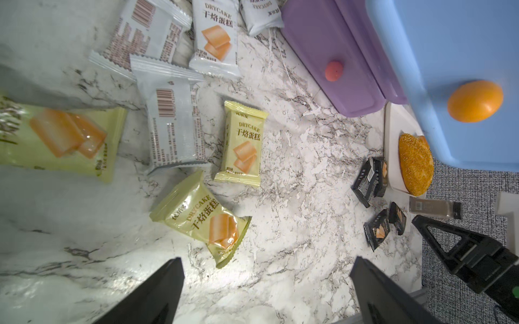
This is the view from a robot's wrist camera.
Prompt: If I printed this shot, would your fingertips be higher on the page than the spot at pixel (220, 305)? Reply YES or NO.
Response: YES.

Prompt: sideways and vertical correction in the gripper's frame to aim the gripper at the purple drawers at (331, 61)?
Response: Right by 92 mm, up by 95 mm.

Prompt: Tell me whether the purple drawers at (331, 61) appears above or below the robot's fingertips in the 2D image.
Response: Above.

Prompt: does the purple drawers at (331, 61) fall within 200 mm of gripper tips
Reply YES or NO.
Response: NO.

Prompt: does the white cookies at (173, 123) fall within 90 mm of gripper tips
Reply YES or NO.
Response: NO.

